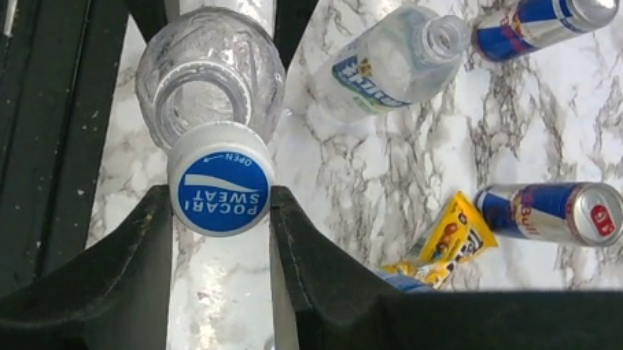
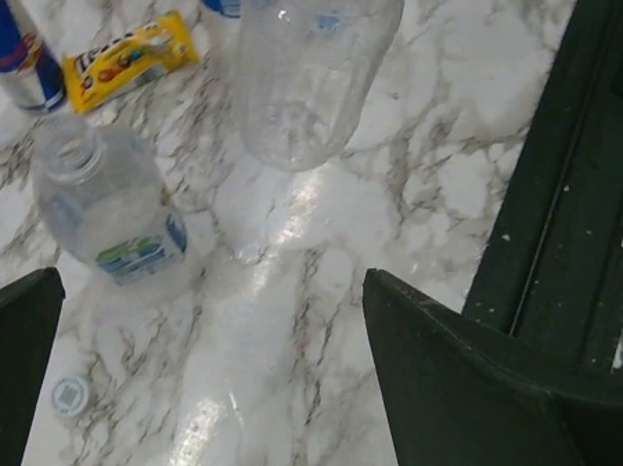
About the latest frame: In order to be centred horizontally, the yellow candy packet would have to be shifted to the right.
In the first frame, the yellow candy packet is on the right.
